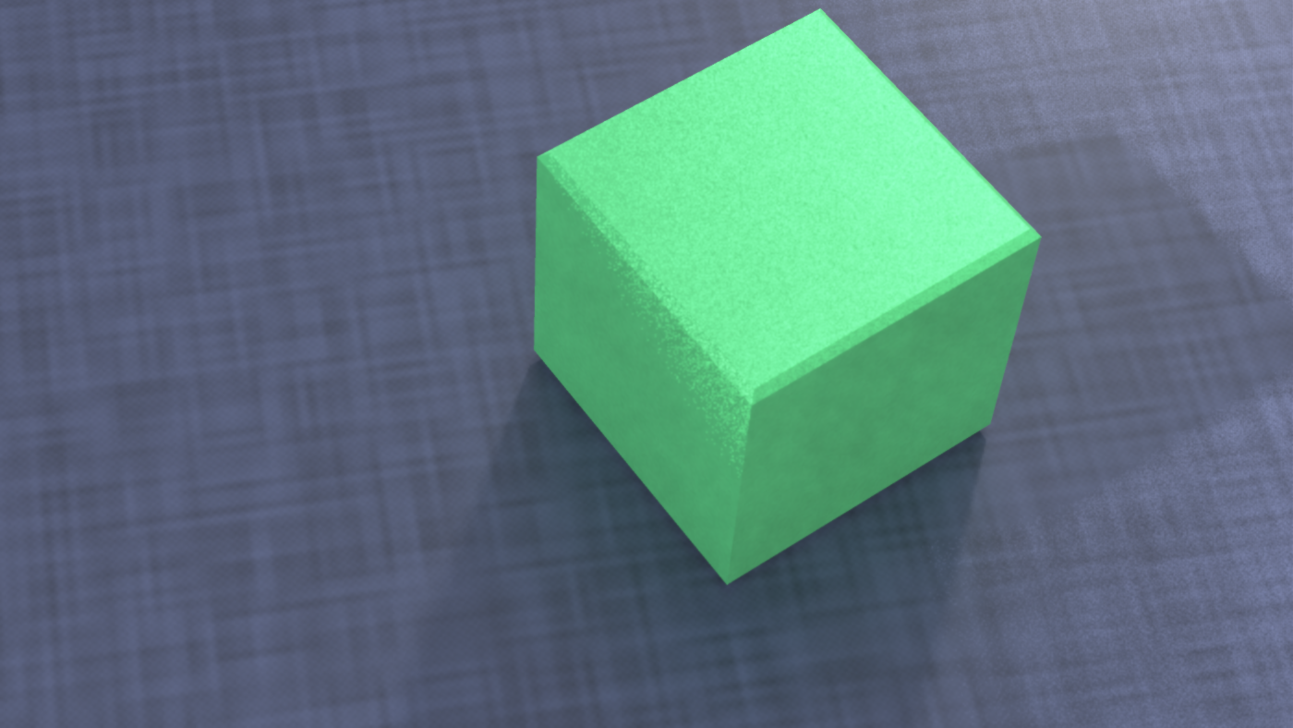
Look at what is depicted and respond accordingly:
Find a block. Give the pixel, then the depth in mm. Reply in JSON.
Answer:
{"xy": [776, 289], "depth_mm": 334}

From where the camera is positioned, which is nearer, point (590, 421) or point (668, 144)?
point (668, 144)

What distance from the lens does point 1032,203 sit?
402mm

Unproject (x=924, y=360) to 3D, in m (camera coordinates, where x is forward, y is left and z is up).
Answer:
(0.348, -0.036, 0.000)

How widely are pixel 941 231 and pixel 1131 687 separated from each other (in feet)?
0.221

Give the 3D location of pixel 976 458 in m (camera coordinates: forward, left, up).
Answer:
(0.376, -0.046, -0.013)

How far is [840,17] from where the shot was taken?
16.57 inches

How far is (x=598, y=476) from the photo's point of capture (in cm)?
37.1

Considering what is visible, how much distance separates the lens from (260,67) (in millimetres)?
410

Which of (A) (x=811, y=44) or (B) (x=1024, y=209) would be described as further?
(B) (x=1024, y=209)

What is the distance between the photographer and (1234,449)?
0.379 m

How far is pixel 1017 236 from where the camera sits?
13.39 inches

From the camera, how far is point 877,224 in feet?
1.116

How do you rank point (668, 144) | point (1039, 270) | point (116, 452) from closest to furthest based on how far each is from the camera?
point (668, 144) → point (116, 452) → point (1039, 270)

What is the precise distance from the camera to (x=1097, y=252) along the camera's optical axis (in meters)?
0.397

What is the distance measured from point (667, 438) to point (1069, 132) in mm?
94
